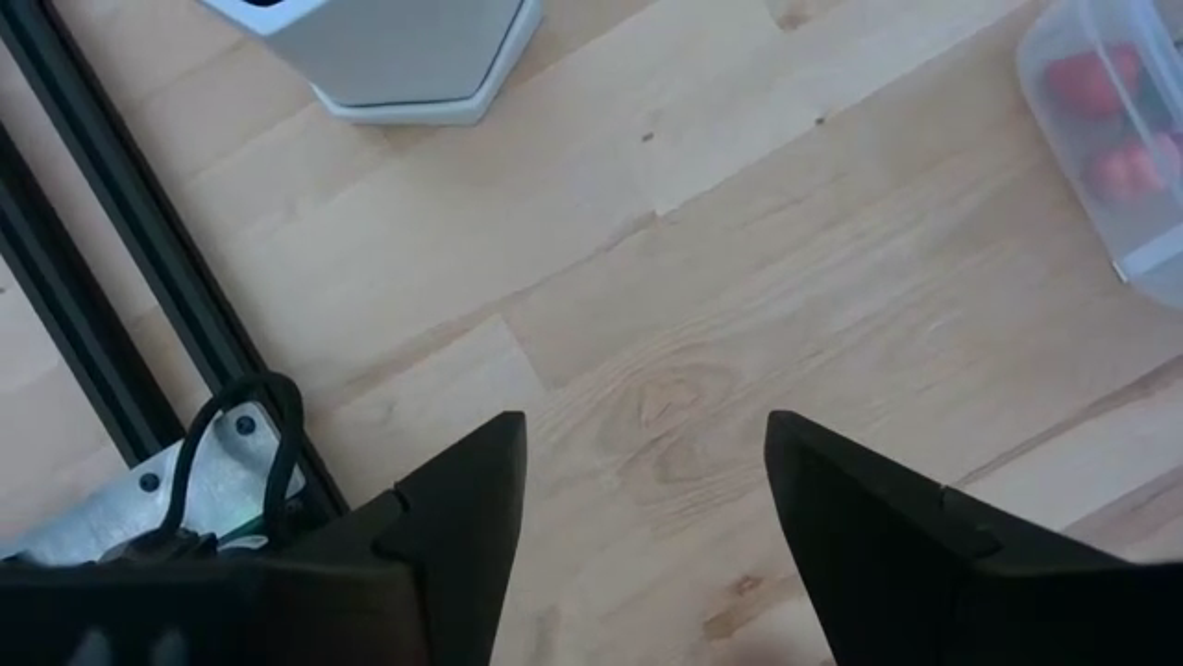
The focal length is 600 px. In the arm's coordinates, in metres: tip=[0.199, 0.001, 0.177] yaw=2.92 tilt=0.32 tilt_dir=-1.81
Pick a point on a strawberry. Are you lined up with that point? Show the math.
Strawberry: at (1082, 86)
Spot straight below the gripper: (616, 364)
Offset right in the picture ~ 0.194 m
Offset up in the picture ~ 0.118 m
Picture right, in the arm's axes = (cos(yaw), sin(yaw)) = (cos(2.92), sin(2.92)) = (-0.976, 0.220)
Picture up, in the arm's axes = (-sin(yaw), cos(yaw)) = (-0.220, -0.976)
Move = offset right * picture right + offset up * picture up = 0.194 * (-0.976, 0.220) + 0.118 * (-0.220, -0.976) = (-0.215, -0.072) m
Target = tip + move = (0.199, 0.001) + (-0.215, -0.072) = (-0.016, -0.071) m
Length of the move = sqrt((-0.215)**2 + (-0.072)**2) = 0.227 m
Lined up (within 0.02 m)? 0.227 >= 0.02, so no
